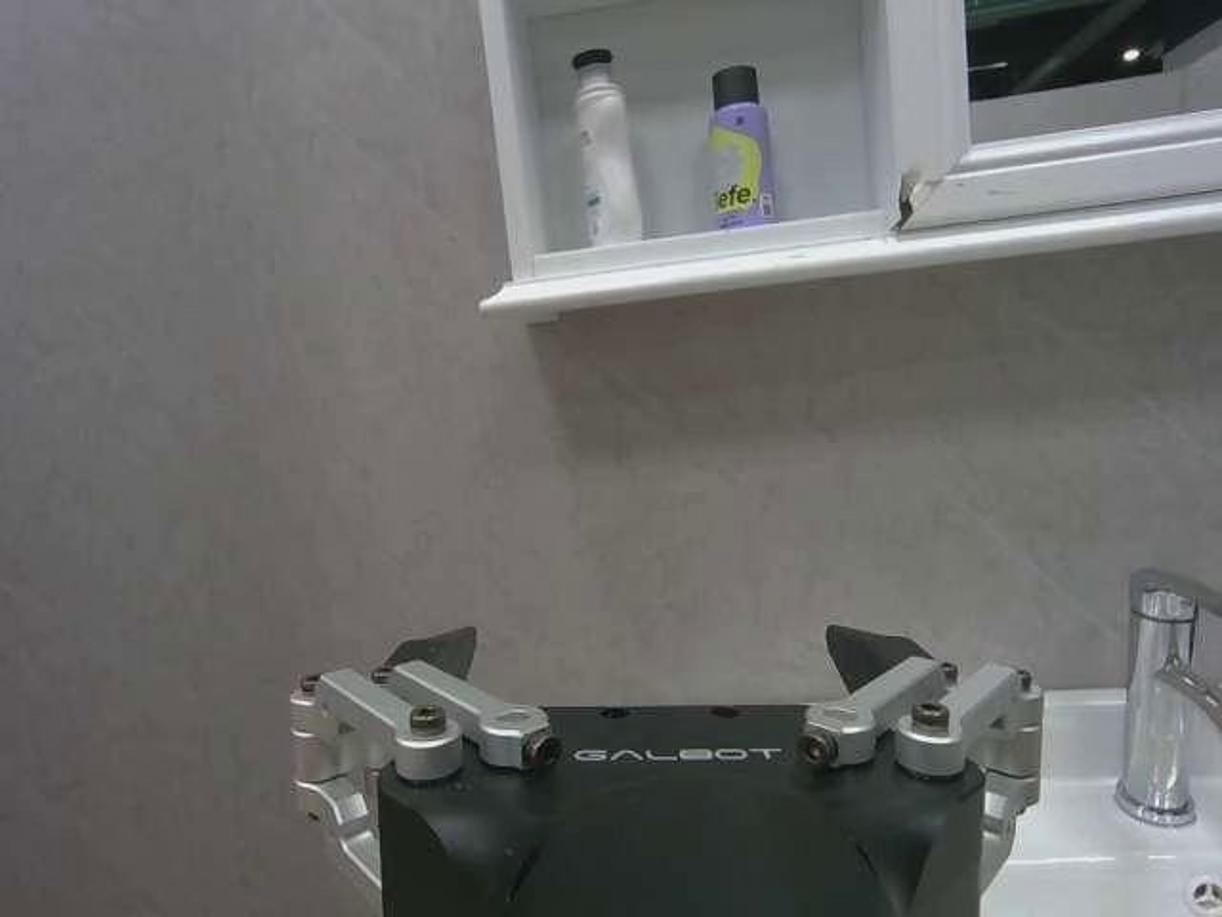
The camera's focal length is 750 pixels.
Tell me how wide the white bottle @ (613, 201) is. A rough figure will do. Say it as you would aloud.
Answer:
thirty-six millimetres
How long is the white bottle @ (613, 201)? A rough figure will do. Say it as you would aloud.
Answer:
one hundred forty-three millimetres
How far off is the purple bottle @ (745, 195) from the white bottle @ (613, 201)? A rough figure will do. Say it as you would aloud.
Answer:
ninety-eight millimetres
